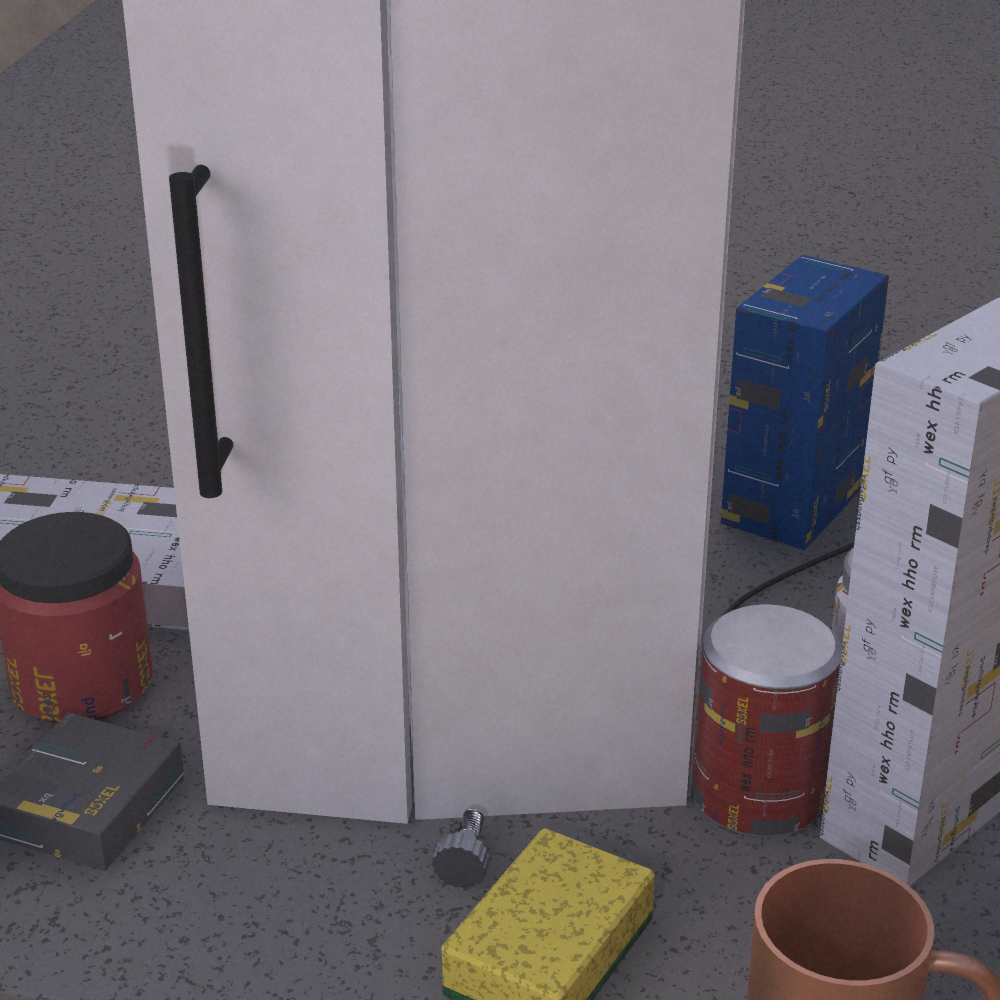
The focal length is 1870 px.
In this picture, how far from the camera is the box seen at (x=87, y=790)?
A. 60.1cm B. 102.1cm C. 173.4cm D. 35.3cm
B.
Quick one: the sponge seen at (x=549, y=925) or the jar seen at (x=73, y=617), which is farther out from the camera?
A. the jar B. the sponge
A.
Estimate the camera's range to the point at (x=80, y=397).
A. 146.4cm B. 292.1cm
A.
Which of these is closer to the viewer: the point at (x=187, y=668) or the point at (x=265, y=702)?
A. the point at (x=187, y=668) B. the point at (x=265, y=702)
B.
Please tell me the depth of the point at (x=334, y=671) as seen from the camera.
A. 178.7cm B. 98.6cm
B.
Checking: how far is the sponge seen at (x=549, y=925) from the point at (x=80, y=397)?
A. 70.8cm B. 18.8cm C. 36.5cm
A.
